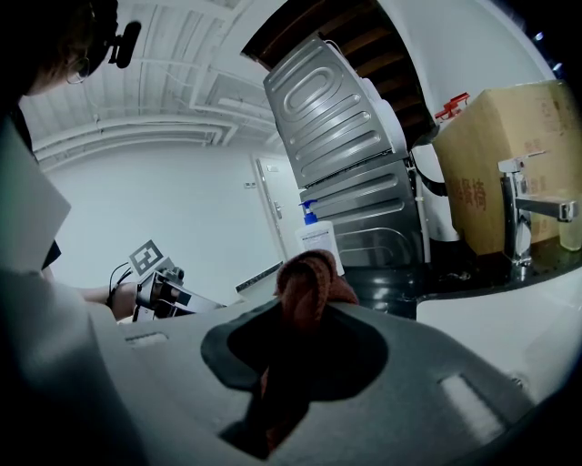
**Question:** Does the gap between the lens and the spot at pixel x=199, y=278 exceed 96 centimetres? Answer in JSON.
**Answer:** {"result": true}

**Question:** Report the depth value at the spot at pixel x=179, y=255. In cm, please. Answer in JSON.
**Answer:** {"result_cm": 136.3}

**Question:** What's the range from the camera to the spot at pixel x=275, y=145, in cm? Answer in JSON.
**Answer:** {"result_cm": 259.8}

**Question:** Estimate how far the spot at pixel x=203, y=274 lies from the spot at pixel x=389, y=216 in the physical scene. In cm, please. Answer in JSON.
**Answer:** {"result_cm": 194.3}

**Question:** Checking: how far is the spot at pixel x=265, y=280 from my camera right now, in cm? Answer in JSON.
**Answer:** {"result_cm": 197.5}

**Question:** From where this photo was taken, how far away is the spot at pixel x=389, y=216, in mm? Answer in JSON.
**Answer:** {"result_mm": 467}

